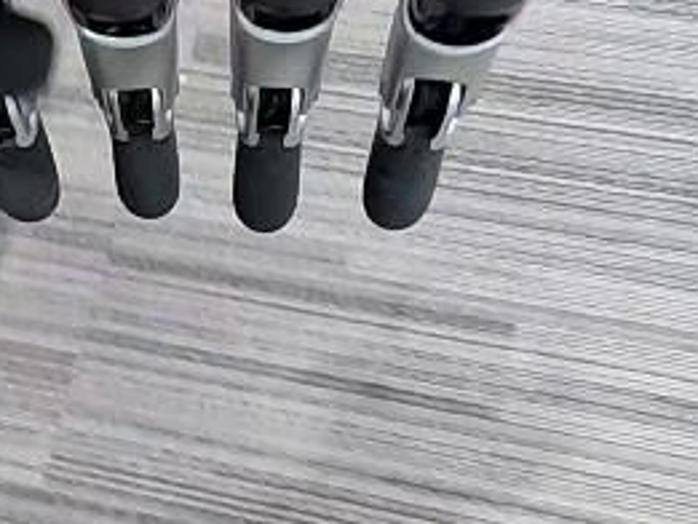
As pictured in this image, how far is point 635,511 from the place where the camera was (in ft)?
2.011

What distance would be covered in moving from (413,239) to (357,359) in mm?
107

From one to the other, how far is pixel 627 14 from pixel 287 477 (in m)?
0.465

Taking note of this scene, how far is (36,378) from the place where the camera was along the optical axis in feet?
2.025

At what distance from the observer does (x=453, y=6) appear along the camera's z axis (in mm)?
155

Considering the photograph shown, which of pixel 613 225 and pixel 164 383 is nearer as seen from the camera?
pixel 164 383

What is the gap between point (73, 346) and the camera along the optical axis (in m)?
0.629

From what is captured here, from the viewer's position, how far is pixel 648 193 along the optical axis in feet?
2.330

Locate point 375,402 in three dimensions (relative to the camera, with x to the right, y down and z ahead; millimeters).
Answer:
(20, 104, 629)

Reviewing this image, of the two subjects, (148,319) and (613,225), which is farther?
(613,225)

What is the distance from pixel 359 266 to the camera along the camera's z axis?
671 millimetres

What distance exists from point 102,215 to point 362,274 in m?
0.213

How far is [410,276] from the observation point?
0.671m

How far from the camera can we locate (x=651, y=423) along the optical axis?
639mm

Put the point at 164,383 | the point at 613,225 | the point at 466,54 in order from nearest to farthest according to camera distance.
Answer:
the point at 466,54, the point at 164,383, the point at 613,225

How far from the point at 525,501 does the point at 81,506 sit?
1.052 ft

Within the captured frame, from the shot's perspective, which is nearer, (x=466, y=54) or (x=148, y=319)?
(x=466, y=54)

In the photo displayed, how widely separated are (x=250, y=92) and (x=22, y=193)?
57 mm

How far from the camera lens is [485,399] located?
0.637 meters

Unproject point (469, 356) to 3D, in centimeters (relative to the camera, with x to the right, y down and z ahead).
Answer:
(8.8, 7.2, 64.9)

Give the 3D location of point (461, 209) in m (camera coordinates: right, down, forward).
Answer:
(0.084, -0.038, 0.695)

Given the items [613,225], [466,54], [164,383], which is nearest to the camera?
[466,54]

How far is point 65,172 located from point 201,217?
12.2cm
